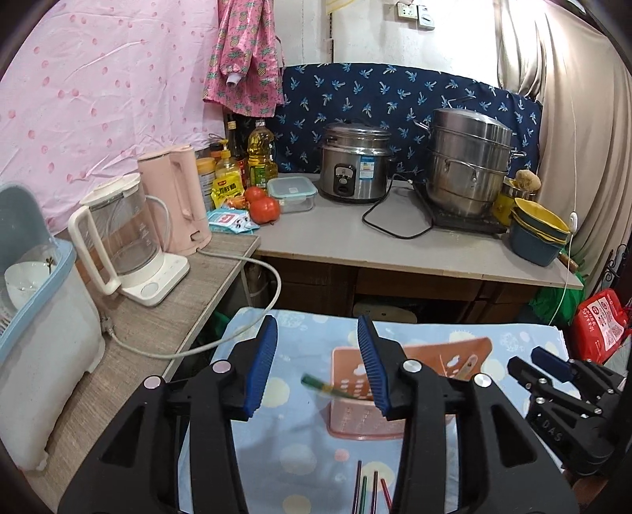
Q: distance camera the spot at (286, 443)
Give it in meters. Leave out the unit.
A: 0.252
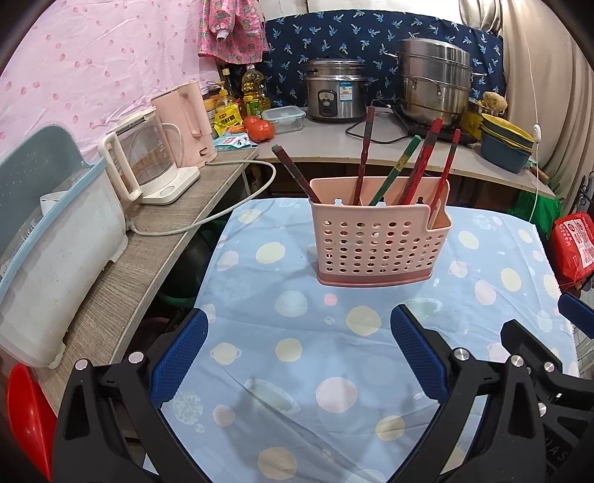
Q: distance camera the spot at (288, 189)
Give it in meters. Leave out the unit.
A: 0.812
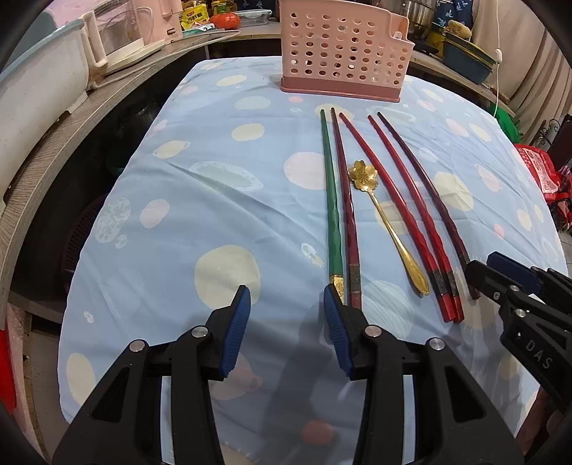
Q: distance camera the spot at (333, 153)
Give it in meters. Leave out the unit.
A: 0.194
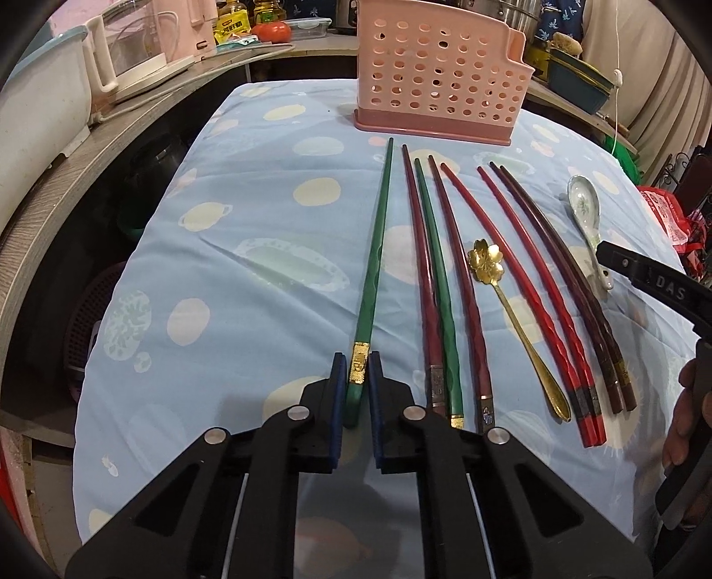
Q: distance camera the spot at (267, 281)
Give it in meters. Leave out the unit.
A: 0.147
